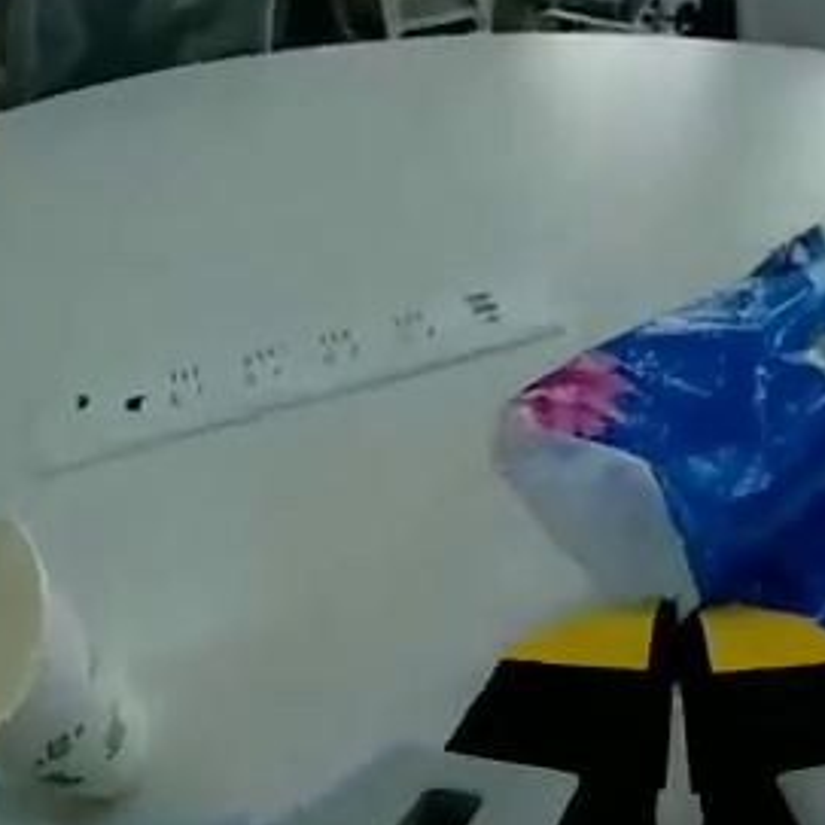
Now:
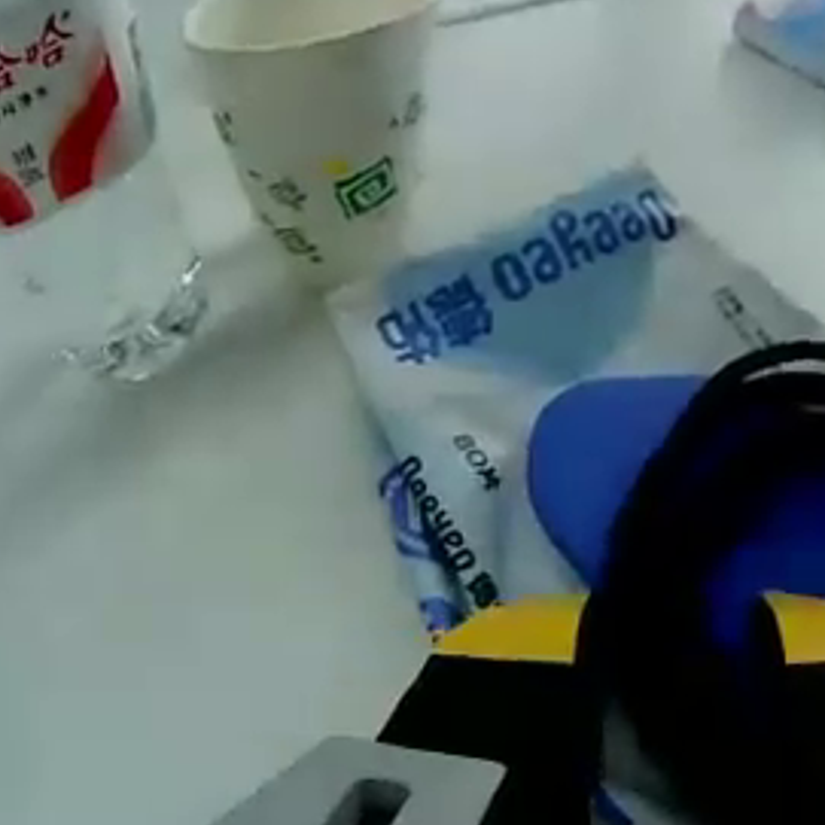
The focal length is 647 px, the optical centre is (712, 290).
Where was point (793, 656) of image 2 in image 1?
on the gripper
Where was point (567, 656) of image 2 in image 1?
on the gripper
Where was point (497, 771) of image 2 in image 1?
on the gripper
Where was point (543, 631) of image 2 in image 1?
on the gripper
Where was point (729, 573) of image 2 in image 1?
out of view
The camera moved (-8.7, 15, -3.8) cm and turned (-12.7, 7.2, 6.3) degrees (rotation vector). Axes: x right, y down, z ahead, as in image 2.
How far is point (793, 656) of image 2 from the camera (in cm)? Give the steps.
In image 1: it moves with the camera, so can't triangulate
Depth by eye ≈ 8.5 cm
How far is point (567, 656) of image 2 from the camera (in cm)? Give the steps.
In image 1: it moves with the camera, so can't triangulate
Depth by eye ≈ 8.2 cm
